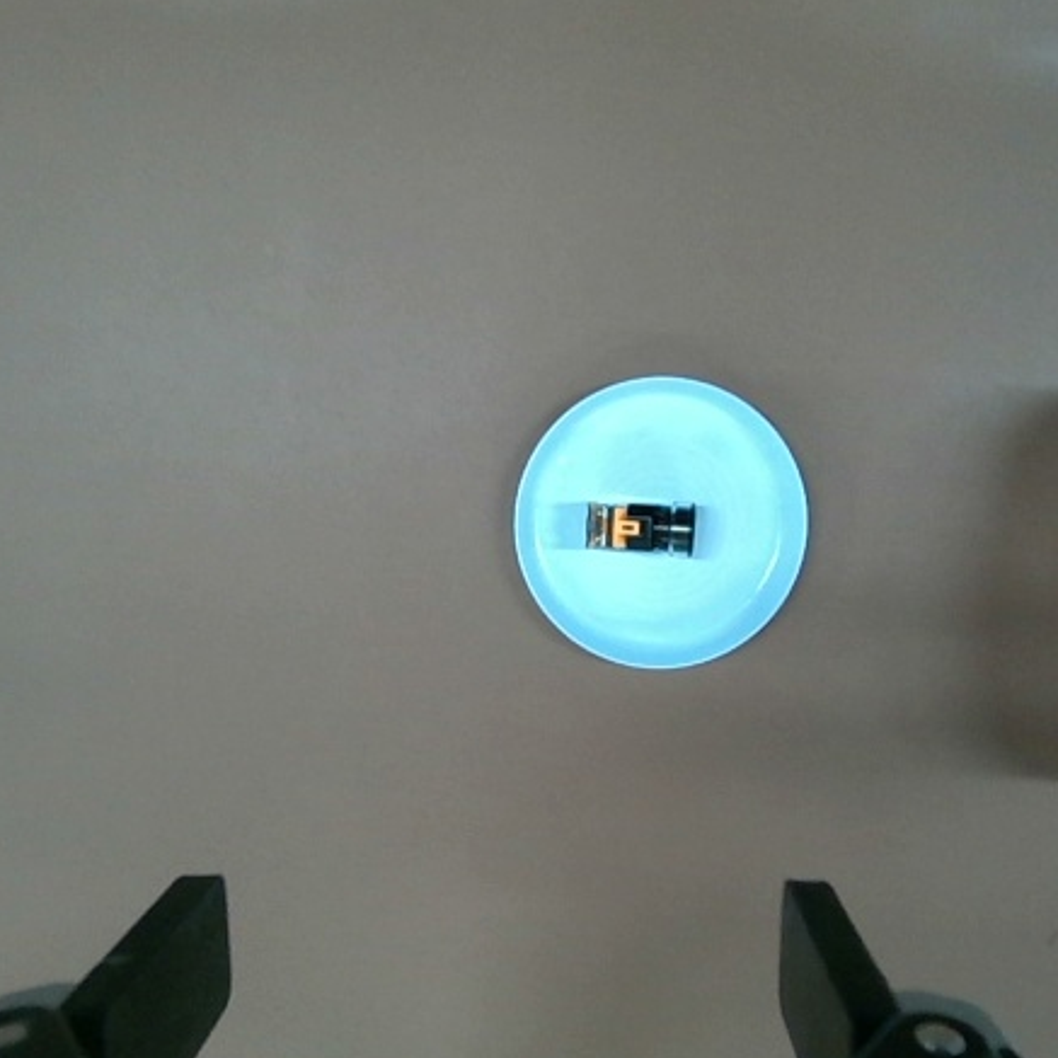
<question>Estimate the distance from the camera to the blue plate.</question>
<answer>0.602 m</answer>
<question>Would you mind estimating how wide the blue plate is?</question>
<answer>0.186 m</answer>
